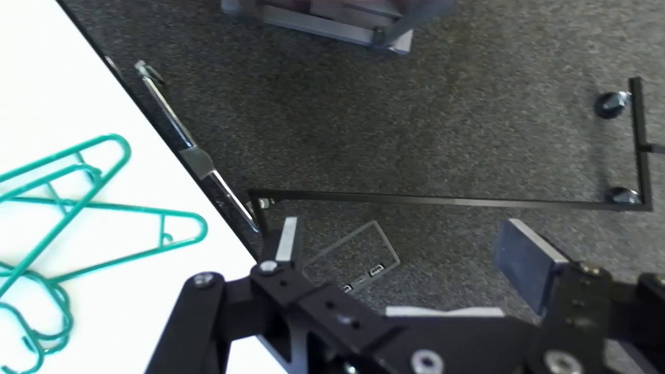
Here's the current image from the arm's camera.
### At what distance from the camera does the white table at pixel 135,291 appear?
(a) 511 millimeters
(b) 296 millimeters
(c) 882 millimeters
(a) 511 millimeters

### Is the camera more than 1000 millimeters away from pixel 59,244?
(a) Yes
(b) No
(b) No

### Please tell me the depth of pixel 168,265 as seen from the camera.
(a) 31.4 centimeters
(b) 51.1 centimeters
(b) 51.1 centimeters

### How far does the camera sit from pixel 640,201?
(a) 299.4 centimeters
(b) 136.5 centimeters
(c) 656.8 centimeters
(b) 136.5 centimeters

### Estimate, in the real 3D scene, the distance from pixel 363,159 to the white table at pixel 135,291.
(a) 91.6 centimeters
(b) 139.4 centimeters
(a) 91.6 centimeters

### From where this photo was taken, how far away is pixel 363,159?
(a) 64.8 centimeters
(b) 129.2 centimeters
(b) 129.2 centimeters

